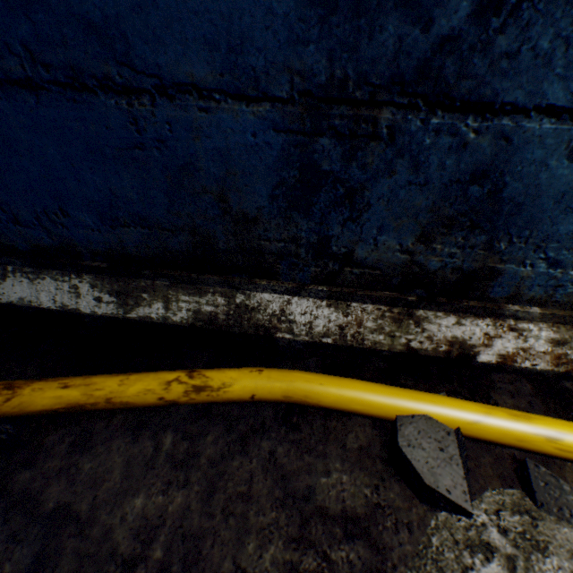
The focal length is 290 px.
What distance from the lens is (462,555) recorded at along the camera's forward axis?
0.48 metres

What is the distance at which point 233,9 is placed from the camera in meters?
0.51

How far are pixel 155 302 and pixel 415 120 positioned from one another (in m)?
0.83

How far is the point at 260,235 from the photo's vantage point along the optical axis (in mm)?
766

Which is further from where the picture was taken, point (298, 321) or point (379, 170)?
point (298, 321)

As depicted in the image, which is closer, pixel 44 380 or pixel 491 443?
pixel 491 443

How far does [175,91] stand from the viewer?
1.95 feet

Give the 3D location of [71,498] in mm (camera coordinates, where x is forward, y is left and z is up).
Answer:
(552, 415, -408)

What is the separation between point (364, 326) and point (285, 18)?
2.32 ft

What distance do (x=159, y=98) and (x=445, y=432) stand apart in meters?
0.95

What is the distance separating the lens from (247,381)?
697 millimetres

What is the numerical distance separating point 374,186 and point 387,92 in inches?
7.0

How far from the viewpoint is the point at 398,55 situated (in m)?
0.51

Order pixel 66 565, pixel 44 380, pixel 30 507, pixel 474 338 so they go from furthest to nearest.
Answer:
pixel 474 338, pixel 44 380, pixel 30 507, pixel 66 565

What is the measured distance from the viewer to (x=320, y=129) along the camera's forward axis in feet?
1.96

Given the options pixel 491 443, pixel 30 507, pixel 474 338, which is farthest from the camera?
pixel 474 338

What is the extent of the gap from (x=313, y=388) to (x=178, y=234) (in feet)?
1.79

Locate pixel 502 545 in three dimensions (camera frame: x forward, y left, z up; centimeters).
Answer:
(48, -36, -44)

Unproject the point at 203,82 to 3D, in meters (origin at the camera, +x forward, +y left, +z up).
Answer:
(0.58, 0.17, 0.41)

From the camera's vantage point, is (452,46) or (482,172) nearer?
(452,46)

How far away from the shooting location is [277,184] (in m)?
0.68

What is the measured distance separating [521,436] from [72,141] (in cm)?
122

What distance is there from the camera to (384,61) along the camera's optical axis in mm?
519
